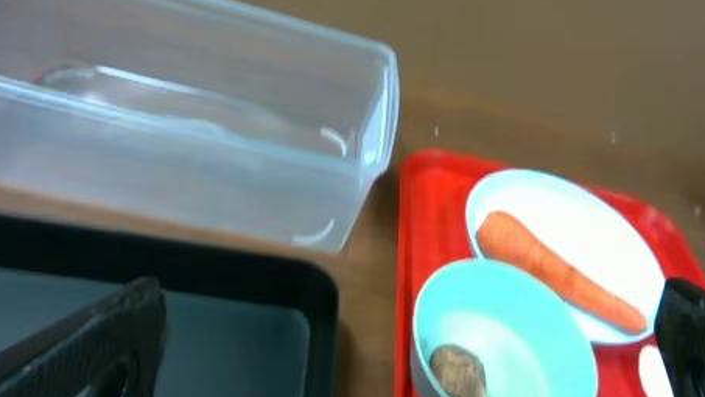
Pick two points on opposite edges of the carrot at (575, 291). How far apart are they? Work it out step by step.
Physical span ≈ 14.1 cm
Edges: (482, 222), (629, 332)
Apparent span = sqrt((629 - 482)^2 + (332 - 222)^2) = 184 px
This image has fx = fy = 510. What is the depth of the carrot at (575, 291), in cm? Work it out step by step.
Depth = focal length * physical span / apparent span = 510 * 14.1 / 184 = 39.1 cm
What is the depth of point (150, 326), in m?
0.09
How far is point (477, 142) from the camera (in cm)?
55.9
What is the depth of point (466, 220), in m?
0.42
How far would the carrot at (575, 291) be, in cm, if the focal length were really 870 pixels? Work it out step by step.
Depth = focal length * physical span / apparent span = 870 * 14.1 / 184 = 66.7 cm
